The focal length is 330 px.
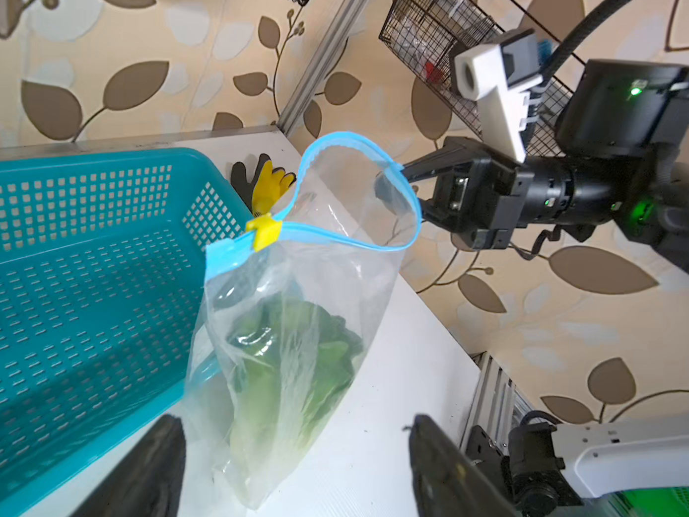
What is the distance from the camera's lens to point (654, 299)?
675mm

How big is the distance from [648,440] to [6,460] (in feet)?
2.13

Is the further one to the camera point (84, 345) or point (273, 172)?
point (273, 172)

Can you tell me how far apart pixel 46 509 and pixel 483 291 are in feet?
2.59

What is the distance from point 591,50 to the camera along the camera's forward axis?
585 millimetres

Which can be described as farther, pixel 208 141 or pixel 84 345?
pixel 208 141

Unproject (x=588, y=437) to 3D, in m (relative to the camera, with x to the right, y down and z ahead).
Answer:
(0.299, 0.208, 0.474)

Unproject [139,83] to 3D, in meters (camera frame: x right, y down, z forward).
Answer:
(-0.319, -0.255, 0.465)

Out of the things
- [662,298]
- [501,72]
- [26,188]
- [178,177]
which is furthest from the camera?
[662,298]

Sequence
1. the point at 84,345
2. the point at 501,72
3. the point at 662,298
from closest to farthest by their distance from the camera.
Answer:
the point at 501,72 < the point at 84,345 < the point at 662,298

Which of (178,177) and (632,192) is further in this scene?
(178,177)

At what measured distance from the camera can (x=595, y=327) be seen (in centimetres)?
72.8

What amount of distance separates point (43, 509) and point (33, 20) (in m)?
0.46

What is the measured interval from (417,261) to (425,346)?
21.8 centimetres

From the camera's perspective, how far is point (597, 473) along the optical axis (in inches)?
18.04

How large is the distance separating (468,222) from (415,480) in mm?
249

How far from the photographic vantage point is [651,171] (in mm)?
293

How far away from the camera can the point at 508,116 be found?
268mm

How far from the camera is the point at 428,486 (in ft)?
0.28

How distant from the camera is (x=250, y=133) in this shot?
75.6 centimetres

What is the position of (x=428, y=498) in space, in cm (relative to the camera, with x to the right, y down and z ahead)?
(2.0, 5.5, 8.7)

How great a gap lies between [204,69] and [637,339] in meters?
0.91

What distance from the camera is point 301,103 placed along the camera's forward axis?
0.83 metres
